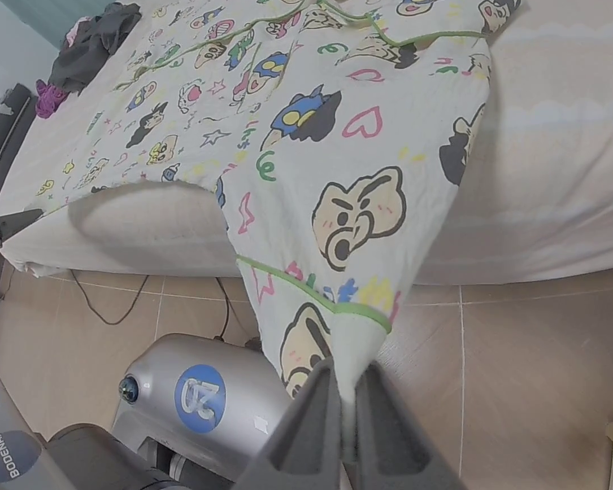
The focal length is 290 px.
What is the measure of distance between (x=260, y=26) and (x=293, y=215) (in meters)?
0.246

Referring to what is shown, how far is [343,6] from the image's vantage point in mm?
227

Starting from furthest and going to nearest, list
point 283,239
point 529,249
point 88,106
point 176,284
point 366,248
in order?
point 176,284 > point 88,106 > point 529,249 > point 283,239 > point 366,248

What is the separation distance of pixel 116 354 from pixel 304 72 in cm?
106.4

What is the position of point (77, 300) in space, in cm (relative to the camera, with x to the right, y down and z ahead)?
(-97.2, 25.5, 107.9)

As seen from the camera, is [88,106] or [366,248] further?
[88,106]

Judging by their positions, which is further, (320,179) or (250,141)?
(250,141)

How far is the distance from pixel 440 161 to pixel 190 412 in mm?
448

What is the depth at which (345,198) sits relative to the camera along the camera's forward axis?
11.5 centimetres

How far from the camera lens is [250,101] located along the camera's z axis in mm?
213

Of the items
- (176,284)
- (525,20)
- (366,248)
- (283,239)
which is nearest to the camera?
(366,248)

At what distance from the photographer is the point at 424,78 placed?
0.127m

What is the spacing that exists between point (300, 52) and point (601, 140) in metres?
0.218

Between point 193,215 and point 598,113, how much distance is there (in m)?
0.337

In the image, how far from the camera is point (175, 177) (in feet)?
0.730

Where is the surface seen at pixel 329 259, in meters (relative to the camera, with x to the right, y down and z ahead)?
(0.008, 0.006, 0.109)

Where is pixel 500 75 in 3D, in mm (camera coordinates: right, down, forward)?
(129, -111, 150)

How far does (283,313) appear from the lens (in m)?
0.114

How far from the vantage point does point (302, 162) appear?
138 millimetres

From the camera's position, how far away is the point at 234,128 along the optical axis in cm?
20.8

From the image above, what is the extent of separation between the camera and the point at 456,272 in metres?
0.285

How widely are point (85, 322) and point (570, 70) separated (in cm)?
144.5

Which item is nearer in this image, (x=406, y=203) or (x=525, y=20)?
(x=406, y=203)
